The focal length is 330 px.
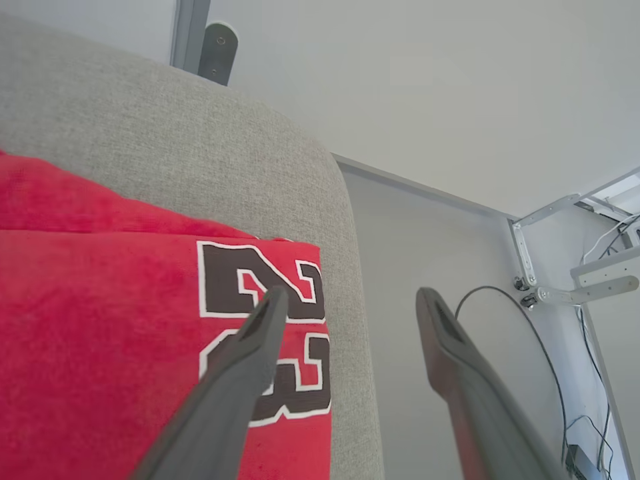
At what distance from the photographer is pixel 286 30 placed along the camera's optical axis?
0.494 m

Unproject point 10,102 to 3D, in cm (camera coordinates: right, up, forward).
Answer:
(-18.4, 8.2, 20.0)

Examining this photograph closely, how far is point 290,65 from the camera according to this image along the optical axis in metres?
0.548

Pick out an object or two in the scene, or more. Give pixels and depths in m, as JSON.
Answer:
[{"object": "grey fabric-covered bench", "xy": [187, 133], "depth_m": 0.257}]

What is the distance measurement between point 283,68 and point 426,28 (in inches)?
9.23

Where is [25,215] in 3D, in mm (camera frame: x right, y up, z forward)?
(-148, 13, 172)

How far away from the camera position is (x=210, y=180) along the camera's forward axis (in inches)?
9.74

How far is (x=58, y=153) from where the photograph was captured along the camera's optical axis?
0.200 meters

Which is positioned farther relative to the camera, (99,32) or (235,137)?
(99,32)

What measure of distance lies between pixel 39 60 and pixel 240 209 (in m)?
0.163

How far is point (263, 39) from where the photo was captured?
50.7 centimetres

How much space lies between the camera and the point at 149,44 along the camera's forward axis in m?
0.400

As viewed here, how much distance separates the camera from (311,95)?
60.4 centimetres

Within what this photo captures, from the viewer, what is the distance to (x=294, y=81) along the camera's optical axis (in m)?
0.579

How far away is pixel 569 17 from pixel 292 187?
49.0 cm

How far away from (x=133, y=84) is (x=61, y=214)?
12.6 cm

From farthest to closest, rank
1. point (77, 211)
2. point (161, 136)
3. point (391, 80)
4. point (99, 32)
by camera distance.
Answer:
point (391, 80)
point (99, 32)
point (161, 136)
point (77, 211)

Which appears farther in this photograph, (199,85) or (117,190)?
(199,85)
